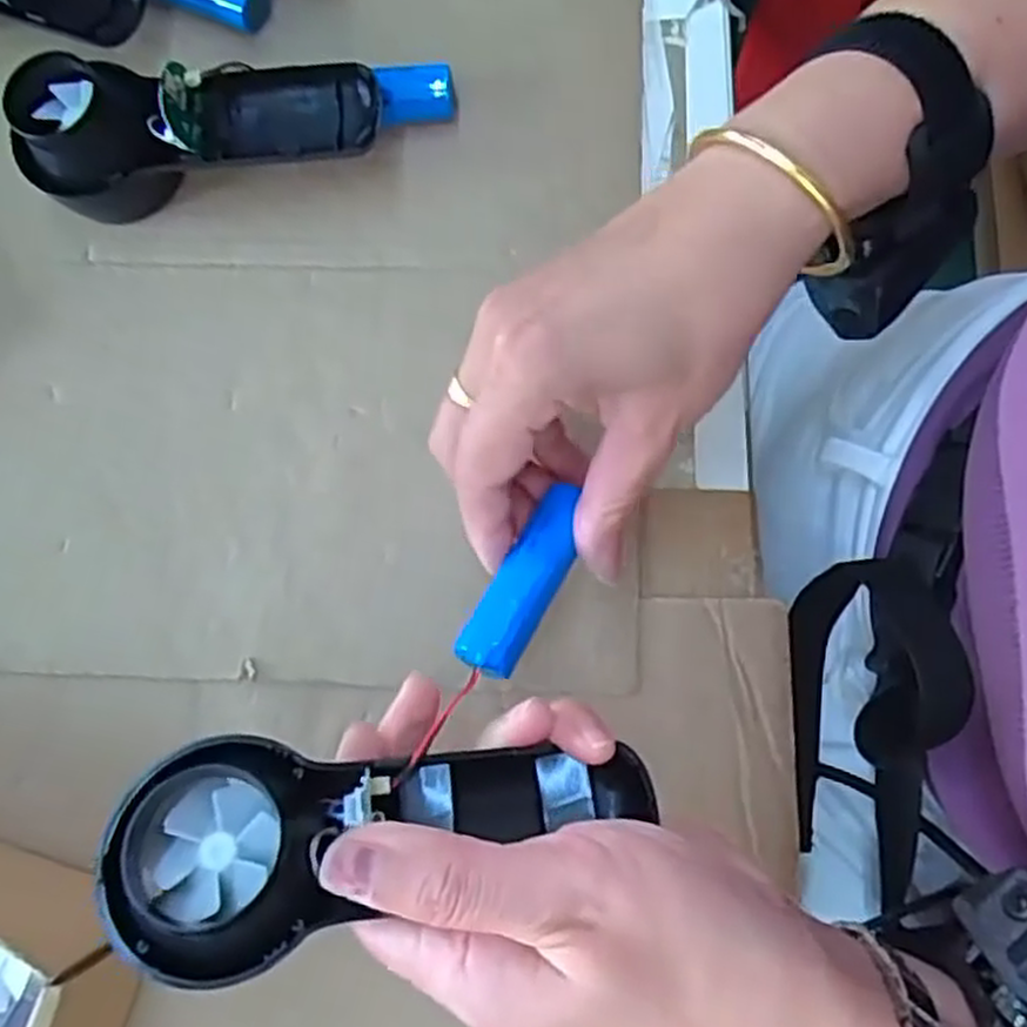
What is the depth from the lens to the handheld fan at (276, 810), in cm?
24.6
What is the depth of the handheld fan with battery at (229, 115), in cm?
36.5
